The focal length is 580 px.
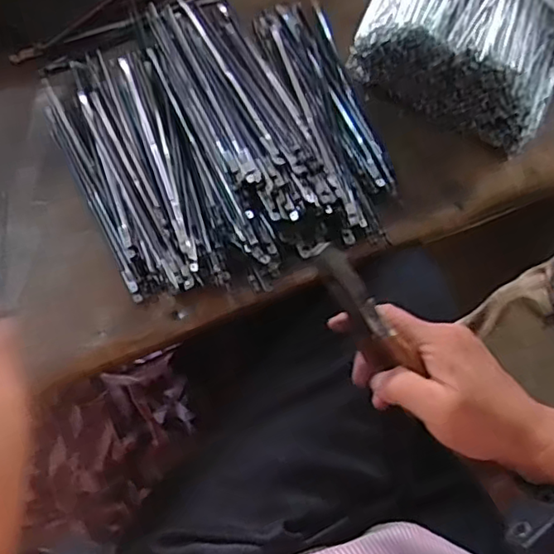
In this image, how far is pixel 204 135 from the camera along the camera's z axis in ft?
1.52

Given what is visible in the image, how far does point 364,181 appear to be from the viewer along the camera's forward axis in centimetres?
49.1

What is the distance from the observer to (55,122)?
18.98 inches

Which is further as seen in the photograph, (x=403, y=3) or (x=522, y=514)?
(x=403, y=3)

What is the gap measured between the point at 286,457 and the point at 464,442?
12.2 cm

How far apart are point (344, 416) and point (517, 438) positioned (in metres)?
0.12

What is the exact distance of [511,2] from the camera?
484 mm

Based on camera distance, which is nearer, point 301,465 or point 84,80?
point 301,465

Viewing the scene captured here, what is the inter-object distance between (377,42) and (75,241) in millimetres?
291

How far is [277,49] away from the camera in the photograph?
516 millimetres

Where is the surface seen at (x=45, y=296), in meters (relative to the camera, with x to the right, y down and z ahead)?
(-0.185, 0.016, 0.448)

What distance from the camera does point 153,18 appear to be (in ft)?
1.67

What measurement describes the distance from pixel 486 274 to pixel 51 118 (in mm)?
1033

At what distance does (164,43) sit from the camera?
0.50 metres

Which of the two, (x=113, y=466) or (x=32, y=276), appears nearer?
(x=32, y=276)

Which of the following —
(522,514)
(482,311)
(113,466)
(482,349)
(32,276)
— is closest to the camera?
(522,514)

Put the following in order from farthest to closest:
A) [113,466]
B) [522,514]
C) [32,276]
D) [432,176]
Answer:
1. [113,466]
2. [432,176]
3. [32,276]
4. [522,514]

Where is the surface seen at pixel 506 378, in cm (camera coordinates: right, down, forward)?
(13.7, 6.2, 35.9)

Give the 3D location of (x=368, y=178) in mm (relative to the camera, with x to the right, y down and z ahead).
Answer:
(74, -80, 495)

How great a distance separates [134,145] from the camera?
1.525 ft

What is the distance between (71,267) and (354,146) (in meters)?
0.26

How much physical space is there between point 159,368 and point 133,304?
51.6 centimetres

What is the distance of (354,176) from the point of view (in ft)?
1.60
